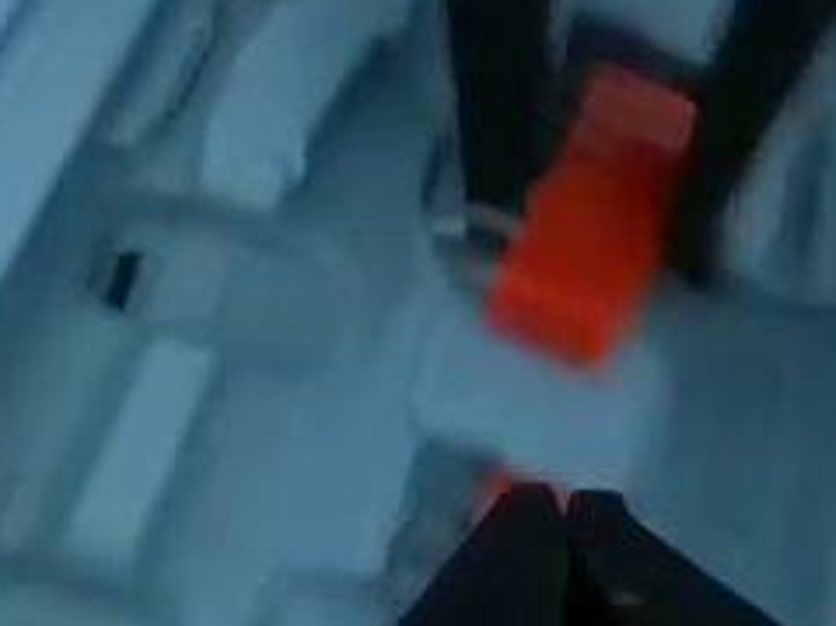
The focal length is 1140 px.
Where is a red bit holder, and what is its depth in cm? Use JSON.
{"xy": [568, 292], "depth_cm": 15.1}
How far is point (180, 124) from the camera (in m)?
0.169
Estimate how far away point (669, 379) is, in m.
0.166
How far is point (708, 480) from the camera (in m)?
0.159
